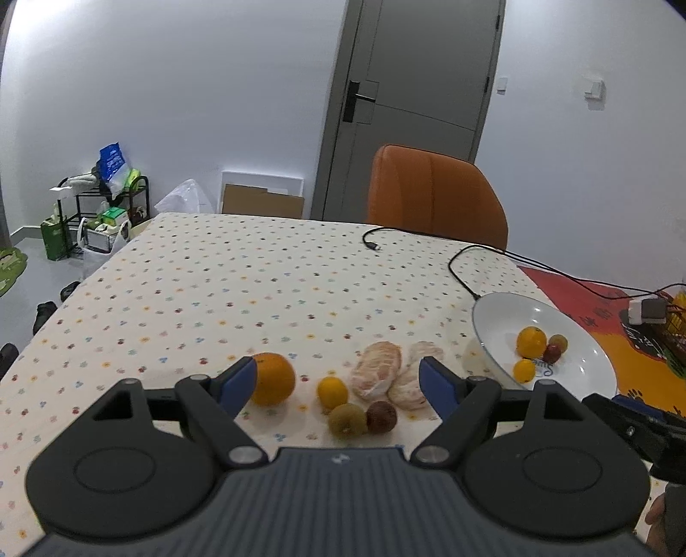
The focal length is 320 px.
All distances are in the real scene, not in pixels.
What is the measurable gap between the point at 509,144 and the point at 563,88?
1.547 feet

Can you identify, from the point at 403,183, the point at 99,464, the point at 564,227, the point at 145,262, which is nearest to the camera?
the point at 99,464

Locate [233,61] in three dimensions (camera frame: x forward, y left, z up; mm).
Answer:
(1313, 568, 1189)

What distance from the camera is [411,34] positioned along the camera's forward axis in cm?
129.5

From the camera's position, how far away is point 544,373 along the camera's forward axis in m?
0.304

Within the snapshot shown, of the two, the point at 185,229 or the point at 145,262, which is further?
the point at 185,229

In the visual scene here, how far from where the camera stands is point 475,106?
5.005 feet

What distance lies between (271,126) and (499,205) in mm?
1266

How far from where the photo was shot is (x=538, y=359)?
1.065 ft

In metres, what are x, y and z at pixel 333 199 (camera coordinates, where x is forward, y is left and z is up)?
(1.772, 0.036, 0.491)

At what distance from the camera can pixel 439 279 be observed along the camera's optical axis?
1.527 ft

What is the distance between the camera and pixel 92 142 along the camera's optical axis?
4.544 ft

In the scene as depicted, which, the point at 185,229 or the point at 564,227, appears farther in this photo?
the point at 564,227

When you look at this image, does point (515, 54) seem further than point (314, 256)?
Yes

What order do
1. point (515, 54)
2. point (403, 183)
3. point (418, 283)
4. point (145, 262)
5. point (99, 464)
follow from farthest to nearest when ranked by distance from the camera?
point (515, 54)
point (403, 183)
point (418, 283)
point (145, 262)
point (99, 464)

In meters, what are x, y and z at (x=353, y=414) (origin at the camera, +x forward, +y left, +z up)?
(0.213, -0.009, -0.091)

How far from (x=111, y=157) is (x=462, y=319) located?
186.7cm

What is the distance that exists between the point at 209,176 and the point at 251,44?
794mm

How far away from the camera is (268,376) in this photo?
0.218 m

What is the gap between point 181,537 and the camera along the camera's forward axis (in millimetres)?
34

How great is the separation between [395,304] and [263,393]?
0.216 meters

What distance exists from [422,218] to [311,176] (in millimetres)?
1103

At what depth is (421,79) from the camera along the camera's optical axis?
4.725ft
